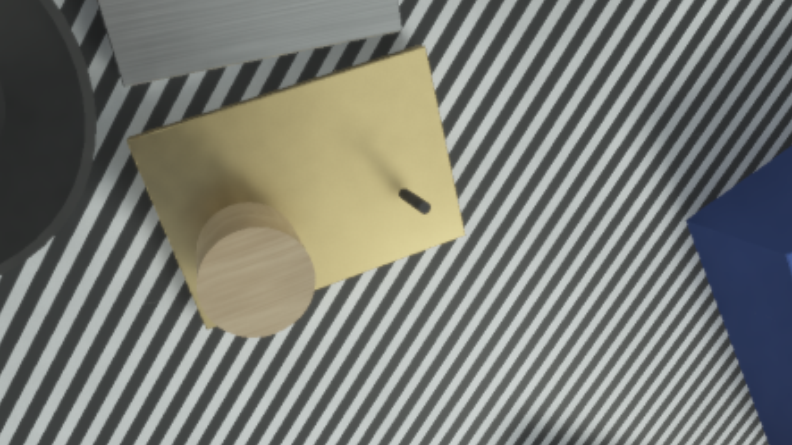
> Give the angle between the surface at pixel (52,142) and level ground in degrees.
42°
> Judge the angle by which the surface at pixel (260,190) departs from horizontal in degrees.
0°
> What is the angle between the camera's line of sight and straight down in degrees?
25°
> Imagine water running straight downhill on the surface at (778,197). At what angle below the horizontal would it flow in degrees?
90°
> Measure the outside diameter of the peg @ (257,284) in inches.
1.5 inches
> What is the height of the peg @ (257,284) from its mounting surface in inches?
1.3 inches
